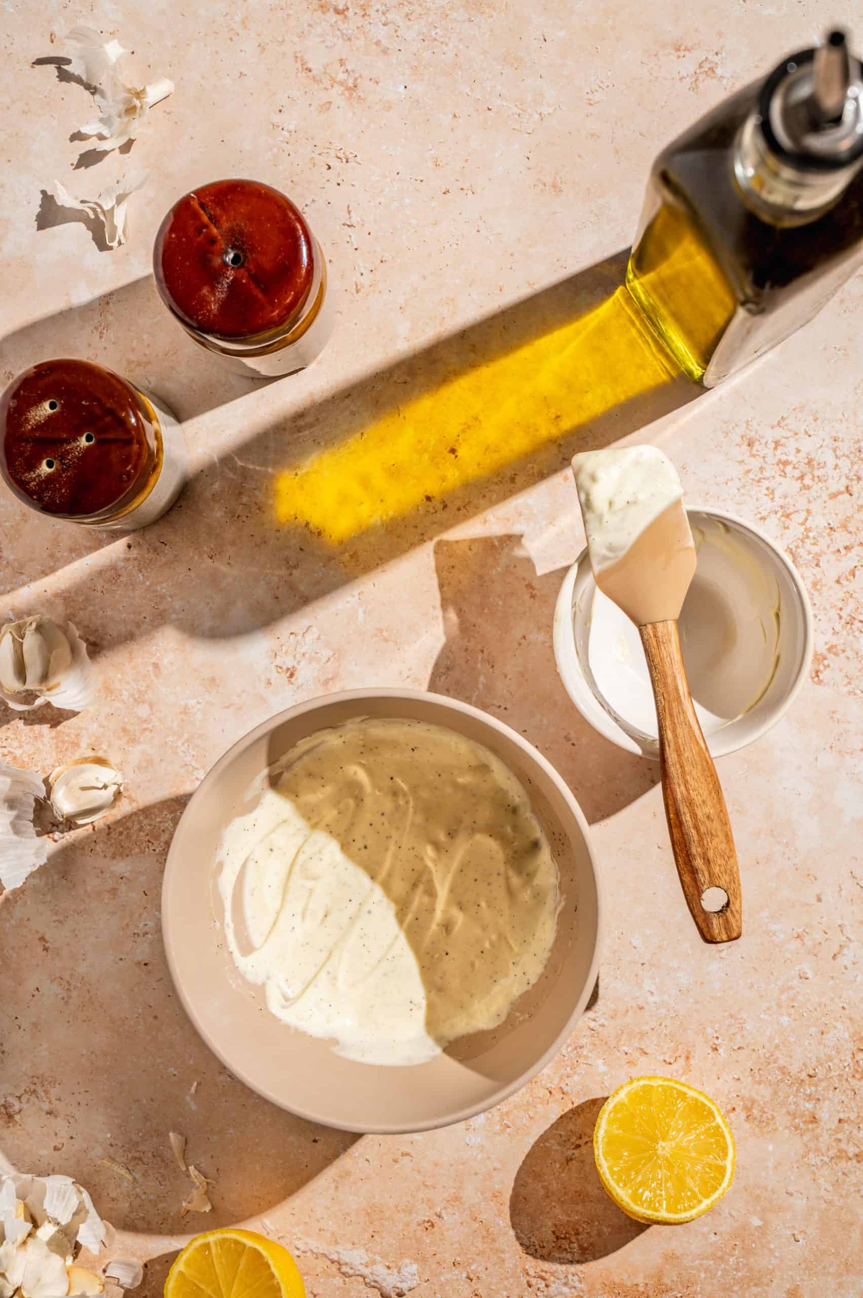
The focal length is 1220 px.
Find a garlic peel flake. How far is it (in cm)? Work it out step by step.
Position in the image: (112, 89)
Opposite edges: (82, 28), (133, 137)
Apparent size = sqrt((133 - 82)**2 + (137 - 28)**2) = 120 px
Real size ~ 5.1 cm
Depth = focal length * real size / apparent size = 1220 * 5.1 / 120 = 51.9 cm
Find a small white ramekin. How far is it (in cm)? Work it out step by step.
Position in the image: (625, 669)
Opposite edges: (562, 677), (811, 622)
Apparent size = sqrt((811 - 562)**2 + (677 - 622)**2) = 255 px
Real size ~ 10.2 cm
Depth = focal length * real size / apparent size = 1220 * 10.2 / 255 = 48.8 cm
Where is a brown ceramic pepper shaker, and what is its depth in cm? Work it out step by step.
Position in the image: (244, 277)
Opposite edges: (192, 191), (301, 367)
Apparent size = sqrt((301 - 192)**2 + (367 - 191)**2) = 207 px
Real size ~ 7.8 cm
Depth = focal length * real size / apparent size = 1220 * 7.8 / 207 = 46.0 cm
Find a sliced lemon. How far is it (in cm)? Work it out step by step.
Position in the image: (663, 1150)
Opposite edges: (622, 1087), (702, 1211)
Apparent size = sqrt((702 - 622)**2 + (1211 - 1087)**2) = 148 px
Real size ~ 6.0 cm
Depth = focal length * real size / apparent size = 1220 * 6.0 / 148 = 49.5 cm
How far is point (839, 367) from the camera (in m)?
0.513
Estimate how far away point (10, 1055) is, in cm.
53.1
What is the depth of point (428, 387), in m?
0.522
